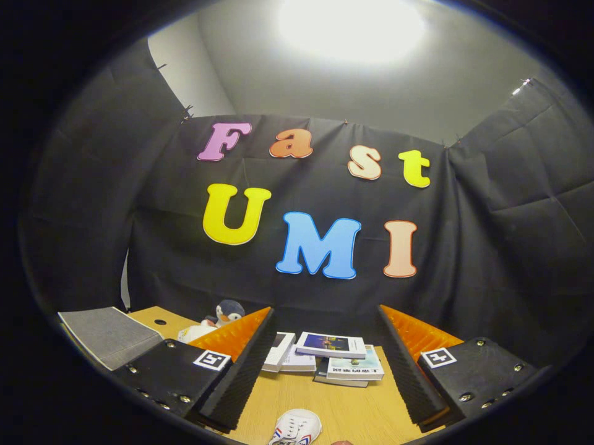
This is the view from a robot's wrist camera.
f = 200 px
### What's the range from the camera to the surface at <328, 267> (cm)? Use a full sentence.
The z-distance from the camera to the surface at <328, 267> is 86.7 centimetres.

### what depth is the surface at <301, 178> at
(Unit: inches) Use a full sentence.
The surface at <301, 178> lies at roughly 39.6 inches from the camera.

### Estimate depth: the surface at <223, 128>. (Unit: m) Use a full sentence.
The surface at <223, 128> sits 1.129 metres from the camera.

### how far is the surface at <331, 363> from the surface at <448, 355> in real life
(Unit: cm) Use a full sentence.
The distance of the surface at <448, 355> from the surface at <331, 363> is about 56.3 centimetres.

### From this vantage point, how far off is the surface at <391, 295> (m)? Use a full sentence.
The camera sees the surface at <391, 295> at a depth of 0.801 metres.

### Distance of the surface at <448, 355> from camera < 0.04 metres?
No

